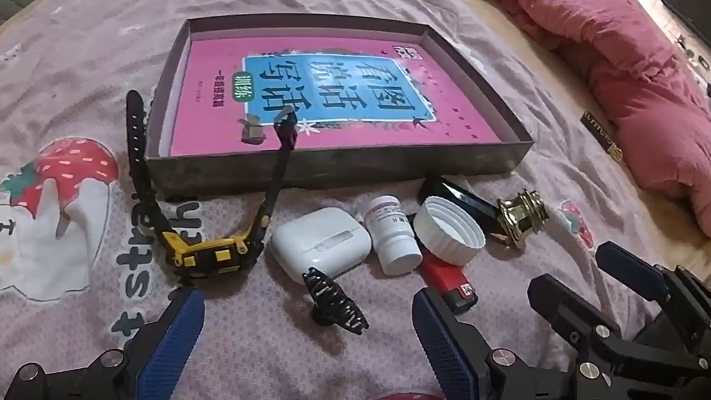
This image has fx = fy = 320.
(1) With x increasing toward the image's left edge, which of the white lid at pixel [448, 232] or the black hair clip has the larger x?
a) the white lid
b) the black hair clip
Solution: b
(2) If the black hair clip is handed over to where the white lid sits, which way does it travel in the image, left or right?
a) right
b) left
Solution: a
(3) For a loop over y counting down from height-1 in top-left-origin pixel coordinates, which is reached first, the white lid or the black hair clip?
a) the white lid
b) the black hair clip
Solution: b
